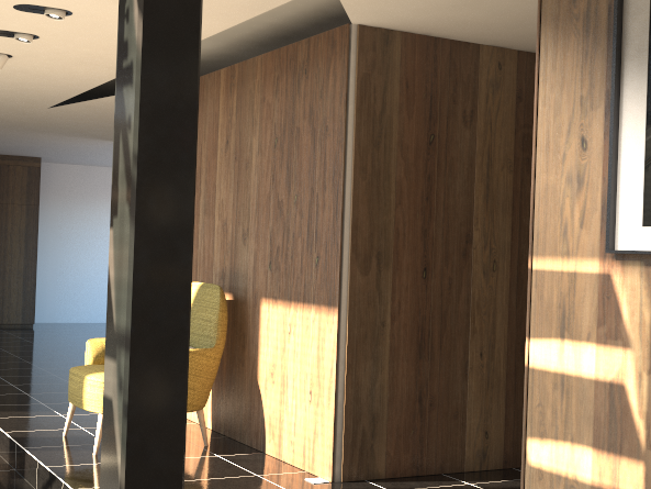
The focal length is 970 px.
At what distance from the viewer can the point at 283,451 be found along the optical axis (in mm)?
6219

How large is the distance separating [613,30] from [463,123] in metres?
2.92

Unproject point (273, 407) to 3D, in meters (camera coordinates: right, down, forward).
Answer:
(-0.34, 1.06, 6.36)

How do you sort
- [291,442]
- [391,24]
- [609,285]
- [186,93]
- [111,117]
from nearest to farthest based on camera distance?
[186,93] < [609,285] < [391,24] < [291,442] < [111,117]

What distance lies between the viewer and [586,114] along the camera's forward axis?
11.1 ft

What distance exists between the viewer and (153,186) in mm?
2487

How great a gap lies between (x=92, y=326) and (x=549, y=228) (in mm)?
13055

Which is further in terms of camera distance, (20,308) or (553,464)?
(20,308)

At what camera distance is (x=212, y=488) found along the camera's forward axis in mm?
5420

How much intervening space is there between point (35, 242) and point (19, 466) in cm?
931

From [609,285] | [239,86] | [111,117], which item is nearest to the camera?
[609,285]

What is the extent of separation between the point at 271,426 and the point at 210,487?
990mm

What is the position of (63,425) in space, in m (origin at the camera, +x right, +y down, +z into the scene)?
(-1.93, 1.33, 7.02)

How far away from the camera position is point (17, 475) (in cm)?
619

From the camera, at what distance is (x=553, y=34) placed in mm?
3537

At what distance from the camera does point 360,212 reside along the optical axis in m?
5.79

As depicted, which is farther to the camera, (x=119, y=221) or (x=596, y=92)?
(x=596, y=92)

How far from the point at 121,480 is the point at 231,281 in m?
4.54

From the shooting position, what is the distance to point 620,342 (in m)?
3.23

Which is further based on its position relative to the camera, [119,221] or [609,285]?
[609,285]

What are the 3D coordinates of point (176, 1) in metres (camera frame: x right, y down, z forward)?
(-0.39, -0.63, 2.52)

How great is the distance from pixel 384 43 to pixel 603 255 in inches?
114

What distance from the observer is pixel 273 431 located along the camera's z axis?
6.34 m
